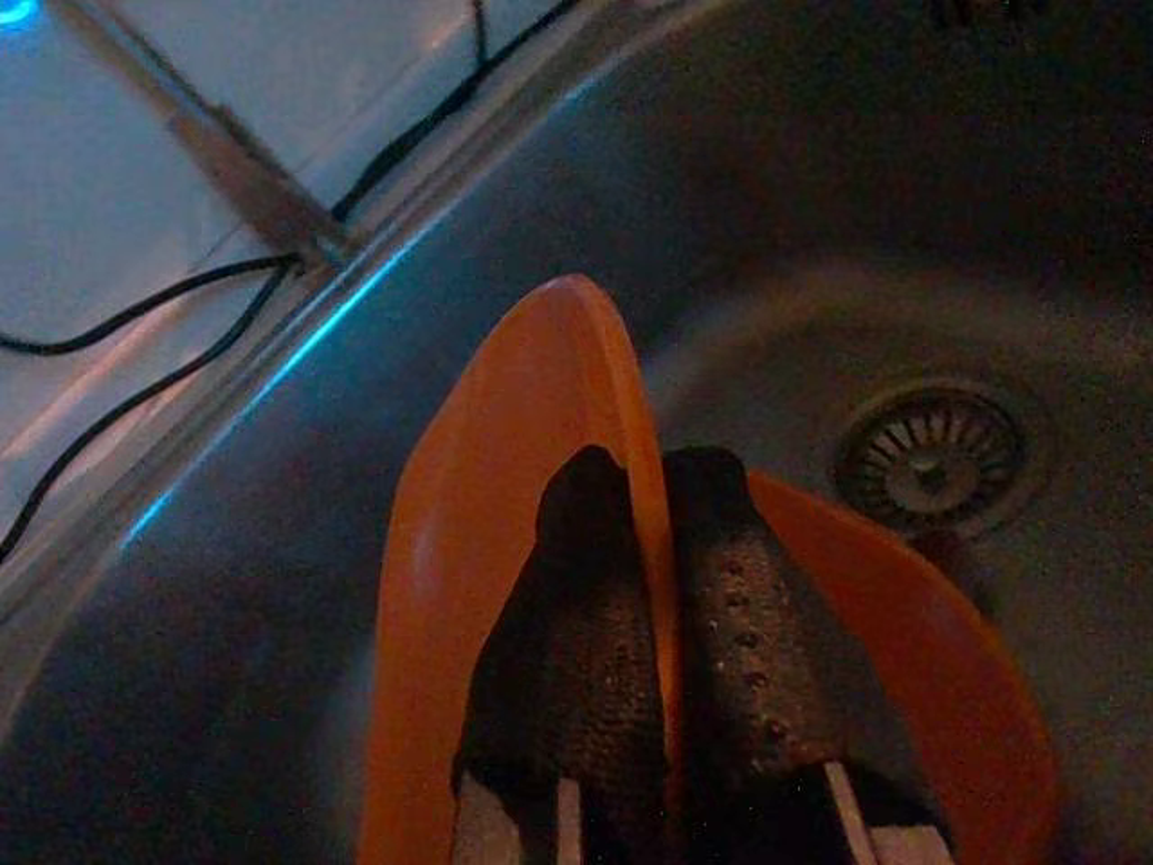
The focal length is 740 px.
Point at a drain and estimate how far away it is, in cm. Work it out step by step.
Location: (930, 451)
Opposite edges: (889, 400), (969, 520)
Apparent size = sqrt((969 - 889)^2 + (520 - 400)^2) = 144 px
True size ≈ 7.5 cm
Distance from the camera = focal length * true size / apparent size = 740 * 7.5 / 144 = 38.5 cm
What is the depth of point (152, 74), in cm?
33.3
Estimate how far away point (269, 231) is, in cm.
35.7
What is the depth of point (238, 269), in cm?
39.8
